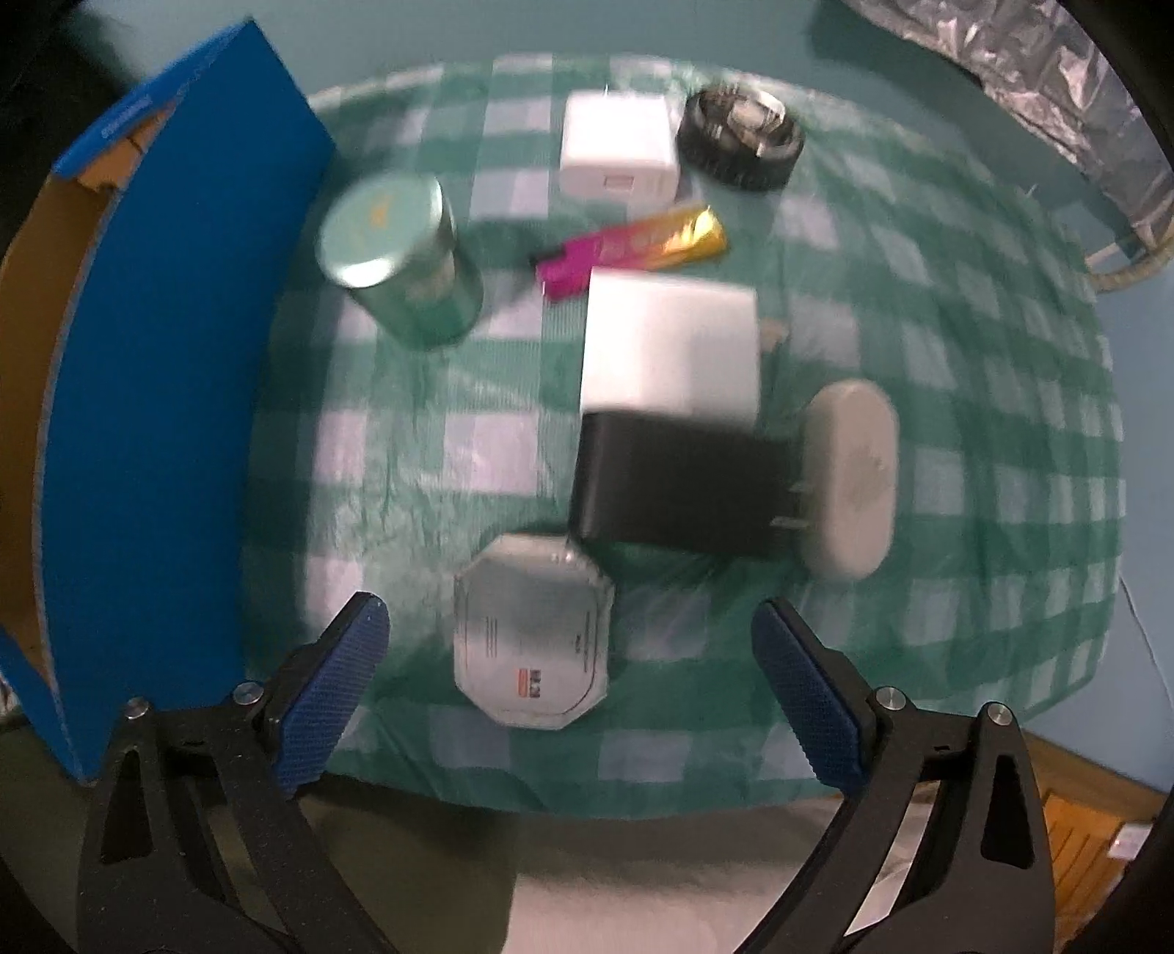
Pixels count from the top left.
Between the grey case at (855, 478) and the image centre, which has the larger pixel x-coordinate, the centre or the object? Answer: the object
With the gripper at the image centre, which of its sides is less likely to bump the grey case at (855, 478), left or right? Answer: left
